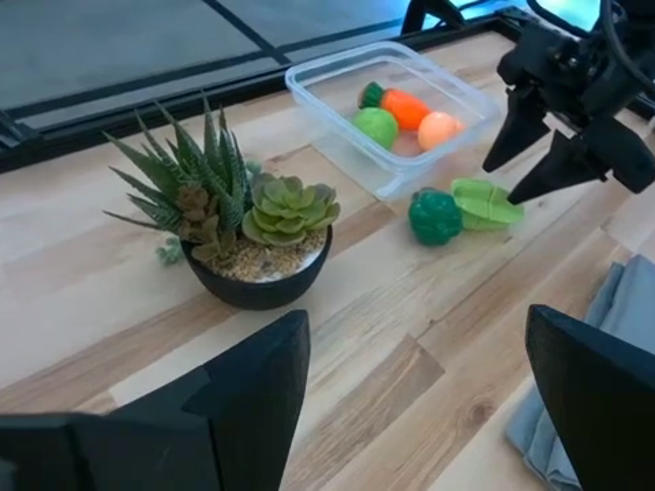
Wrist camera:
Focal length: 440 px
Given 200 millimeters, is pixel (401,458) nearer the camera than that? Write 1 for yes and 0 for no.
0
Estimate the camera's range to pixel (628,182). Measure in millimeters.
approximately 308 millimeters
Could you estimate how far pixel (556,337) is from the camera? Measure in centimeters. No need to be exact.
approximately 8 centimeters
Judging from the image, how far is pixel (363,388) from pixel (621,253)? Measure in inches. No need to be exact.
approximately 12 inches
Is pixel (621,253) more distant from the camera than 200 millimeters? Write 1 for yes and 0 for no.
1
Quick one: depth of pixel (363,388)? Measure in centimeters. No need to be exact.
approximately 31 centimeters
